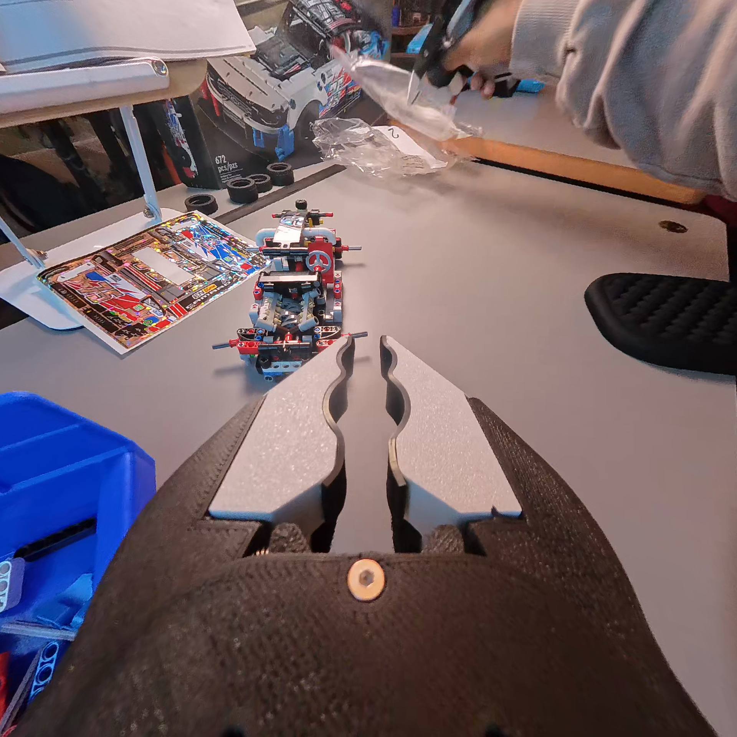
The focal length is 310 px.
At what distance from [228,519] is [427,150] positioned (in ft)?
1.998

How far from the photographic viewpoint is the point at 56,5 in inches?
9.11

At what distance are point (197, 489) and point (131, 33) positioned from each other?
408mm

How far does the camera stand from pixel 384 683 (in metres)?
0.040

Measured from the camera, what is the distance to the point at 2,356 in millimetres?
274

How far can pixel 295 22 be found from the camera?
0.445 metres

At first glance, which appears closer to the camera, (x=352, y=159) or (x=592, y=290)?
(x=592, y=290)

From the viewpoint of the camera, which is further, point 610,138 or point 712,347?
point 610,138

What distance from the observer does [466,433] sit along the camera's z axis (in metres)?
0.083

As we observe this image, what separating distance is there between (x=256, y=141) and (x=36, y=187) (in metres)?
1.708

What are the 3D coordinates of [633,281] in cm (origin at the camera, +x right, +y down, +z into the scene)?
(28.3, -9.3, 32.9)

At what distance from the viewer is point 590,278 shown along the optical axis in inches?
14.37

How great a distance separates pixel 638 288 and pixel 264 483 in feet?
1.336

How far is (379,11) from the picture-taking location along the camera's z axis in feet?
1.678

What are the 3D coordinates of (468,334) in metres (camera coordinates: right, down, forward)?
(0.098, -0.033, 0.302)

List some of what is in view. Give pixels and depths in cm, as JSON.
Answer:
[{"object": "grey table", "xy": [478, 303], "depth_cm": 33.3}, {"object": "blue parts bin", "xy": [60, 478], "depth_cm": 15.9}, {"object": "grey sleeve", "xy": [622, 79], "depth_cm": 27.6}, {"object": "black armrest", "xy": [670, 319], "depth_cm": 29.0}, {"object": "sticker sheet", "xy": [147, 275], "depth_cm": 34.5}, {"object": "partly built lego car chassis", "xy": [297, 295], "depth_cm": 28.6}]

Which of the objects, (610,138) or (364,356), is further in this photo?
(610,138)

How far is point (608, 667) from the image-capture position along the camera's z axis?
0.136 feet
